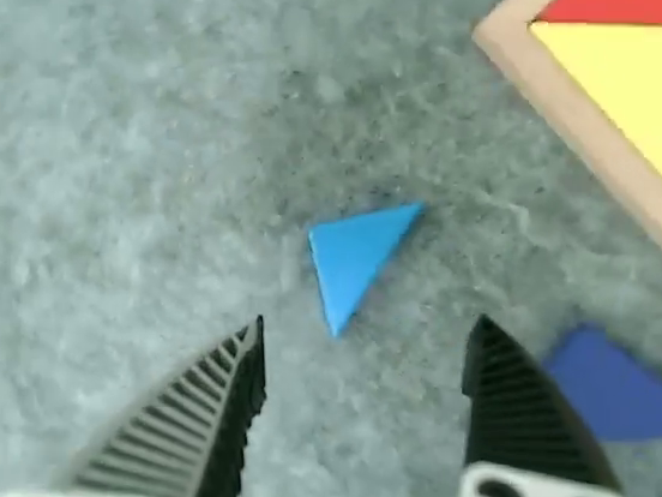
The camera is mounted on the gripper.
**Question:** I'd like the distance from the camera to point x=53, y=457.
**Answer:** Depth: 18.4 centimetres.

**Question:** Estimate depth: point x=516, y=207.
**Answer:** I'd say 16.4 centimetres.

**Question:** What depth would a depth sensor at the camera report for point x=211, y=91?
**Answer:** Somewhere near 16.7 centimetres.

